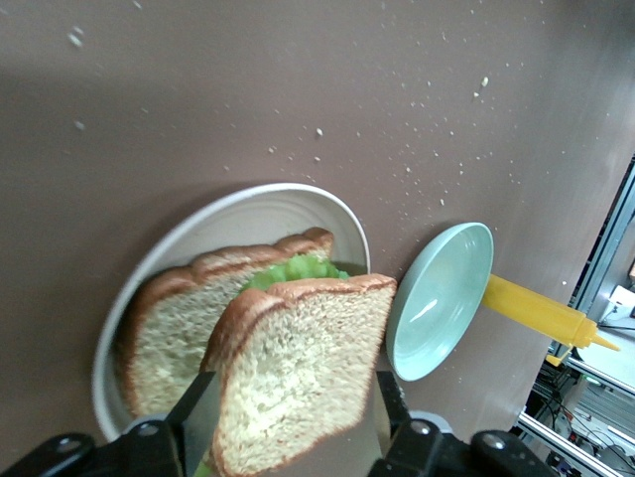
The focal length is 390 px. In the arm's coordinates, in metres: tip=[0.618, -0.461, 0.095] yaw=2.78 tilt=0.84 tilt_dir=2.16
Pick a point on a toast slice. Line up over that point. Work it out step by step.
Toast slice: pixel (294, 347)
Spot straight below the gripper: (262, 356)
Offset right in the image ≈ 0.017 m
Offset up in the image ≈ -0.005 m (measured in the arm's xy plane; from this camera angle, the point appears above the landing spot)
Image right, in the arm's axes = (cos(yaw), sin(yaw)) = (cos(2.78), sin(2.78)) = (-0.935, 0.354)
Image up, in the arm's axes = (-sin(yaw), cos(yaw)) = (-0.354, -0.935)
Move = offset right × image right + offset up × image up = 0.017 × (-0.935, 0.354) + (-0.005) × (-0.354, -0.935) = (-0.014, 0.011) m
Target = tip + move = (0.618, -0.461) + (-0.014, 0.011) = (0.604, -0.450) m
Distance to move = √((-0.014)² + 0.011²) = 0.018 m
Lined up to begin with (within 0.02 m)? 0.018 < 0.02, so yes
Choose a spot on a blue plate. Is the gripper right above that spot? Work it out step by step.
Blue plate: pixel (442, 288)
Spot straight below the gripper: (262, 356)
Offset right in the image ≈ 0.309 m
Offset up in the image ≈ -0.166 m (measured in the arm's xy plane; from this camera angle, the point appears above the landing spot)
Image right, in the arm's axes = (cos(yaw), sin(yaw)) = (cos(2.78), sin(2.78)) = (-0.935, 0.354)
Image up, in the arm's axes = (-sin(yaw), cos(yaw)) = (-0.354, -0.935)
Move = offset right × image right + offset up × image up = 0.309 × (-0.935, 0.354) + (-0.166) × (-0.354, -0.935) = (-0.230, 0.265) m
Target = tip + move = (0.618, -0.461) + (-0.230, 0.265) = (0.388, -0.196) m
Distance to move = √((-0.230)² + 0.265²) = 0.351 m
Lined up (within 0.02 m)? 0.351 ≥ 0.02, so no
